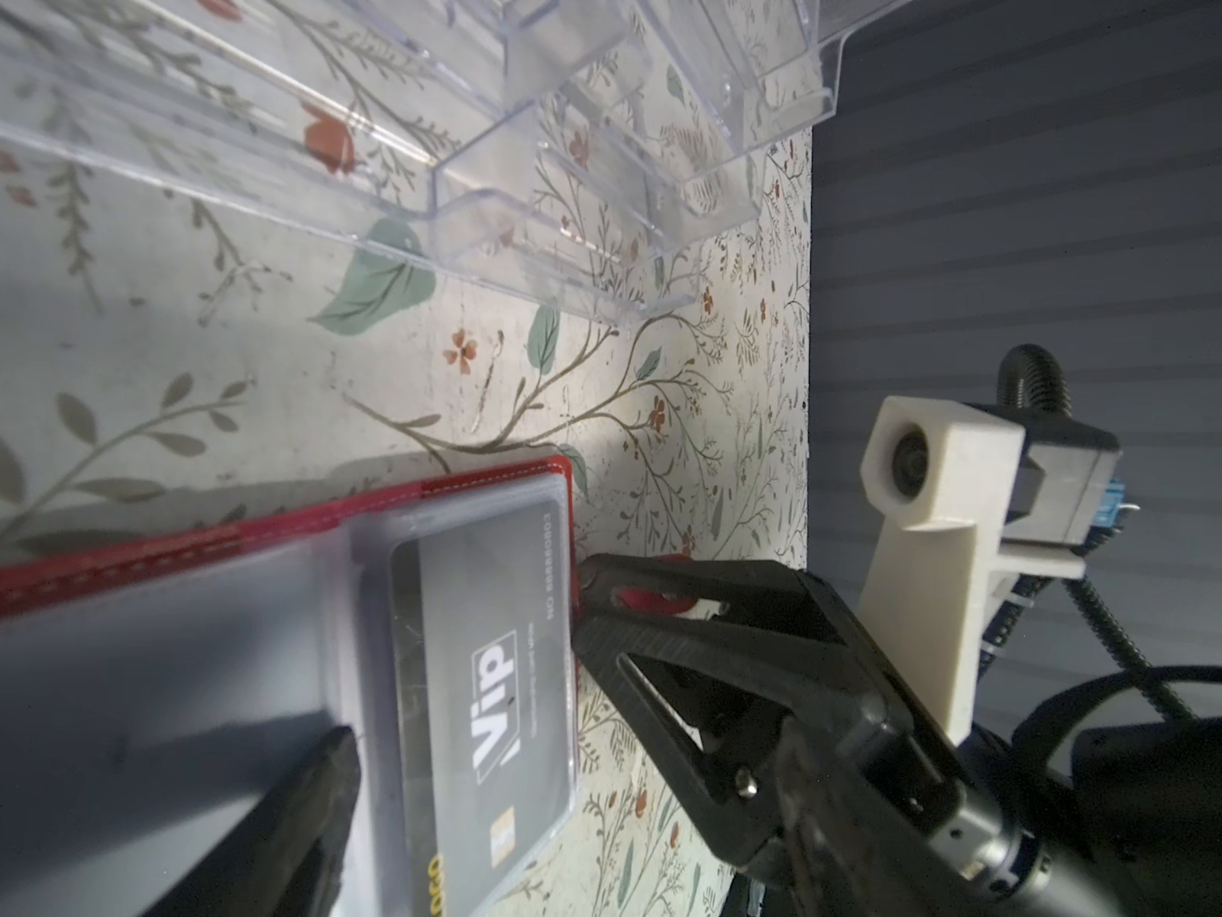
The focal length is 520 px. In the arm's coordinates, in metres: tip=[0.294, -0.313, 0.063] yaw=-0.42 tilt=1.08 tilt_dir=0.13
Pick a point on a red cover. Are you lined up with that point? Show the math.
Red cover: pixel (69, 571)
Going straight down, the gripper lands at: (454, 711)
Offset right in the picture ≈ -0.058 m
Offset up in the picture ≈ 0.036 m
Picture right, in the arm's axes = (cos(yaw), sin(yaw)) = (cos(-0.42), sin(-0.42)) = (0.913, -0.408)
Picture up, in the arm's axes = (-sin(yaw), cos(yaw)) = (0.408, 0.913)
Move = offset right × picture right + offset up × picture up = -0.058 × (0.913, -0.408) + 0.036 × (0.408, 0.913) = (-0.038, 0.057) m
New position = tip + move = (0.294, -0.313) + (-0.038, 0.057) = (0.256, -0.256) m
Distance to move = √((-0.038)² + 0.057²) = 0.069 m
Lined up (within 0.02 m)? 0.069 ≥ 0.02, so no
